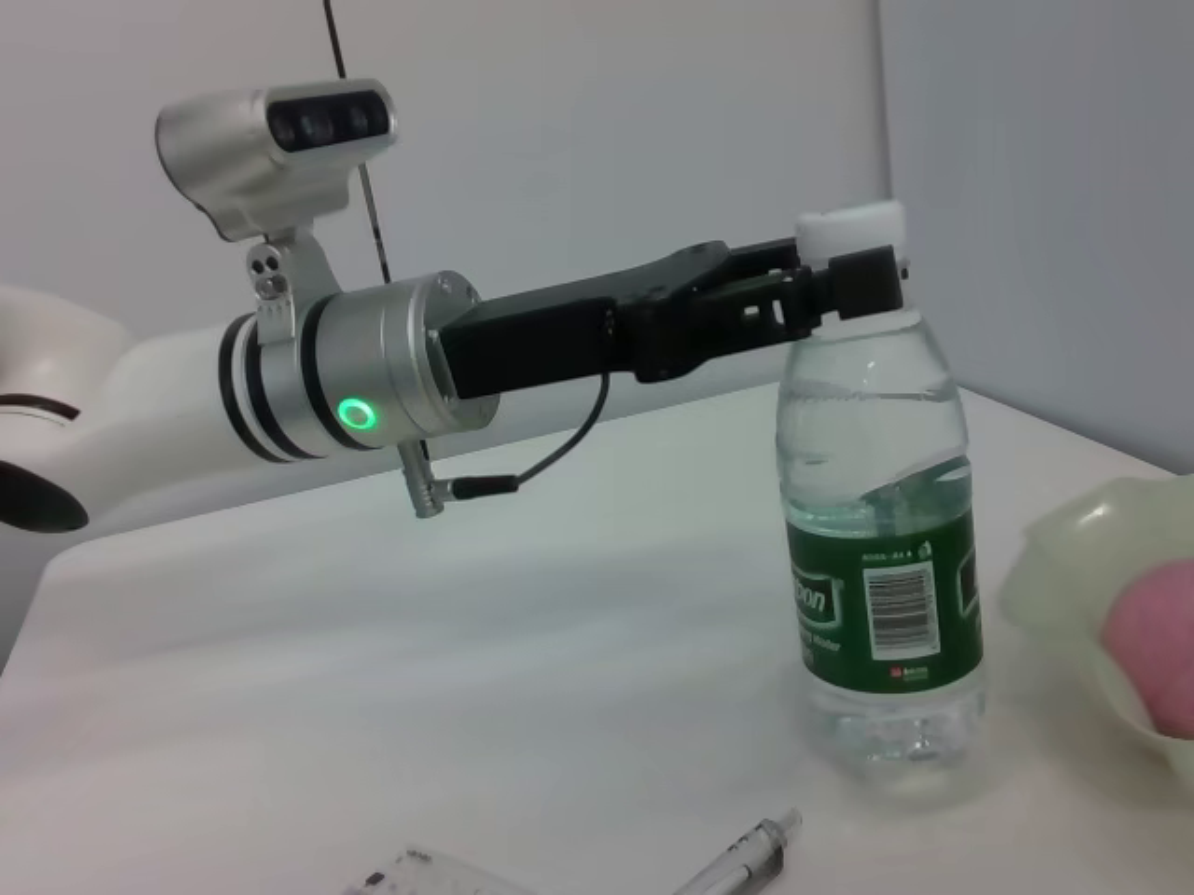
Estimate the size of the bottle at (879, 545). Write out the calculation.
Physical span ~ 15.4 cm
Edges: (862, 317), (898, 778)
Span in the image = sqrt((898 - 862)**2 + (778 - 317)**2) = 462 px
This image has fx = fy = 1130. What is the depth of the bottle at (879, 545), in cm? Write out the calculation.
Depth = focal length * physical span / span in the image = 1130 * 15.4 / 462 = 37.7 cm
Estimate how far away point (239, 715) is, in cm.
49.3
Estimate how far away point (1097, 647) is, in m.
0.372
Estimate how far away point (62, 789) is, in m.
0.457
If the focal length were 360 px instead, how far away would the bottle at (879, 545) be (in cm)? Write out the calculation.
Depth = focal length * physical span / span in the image = 360 * 15.4 / 462 = 12.0 cm
